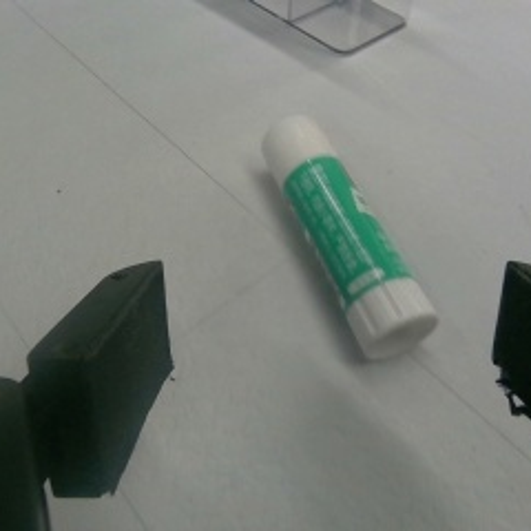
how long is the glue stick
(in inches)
3.8 inches
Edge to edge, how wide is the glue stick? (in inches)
0.9 inches
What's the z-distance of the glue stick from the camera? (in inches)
5.7 inches
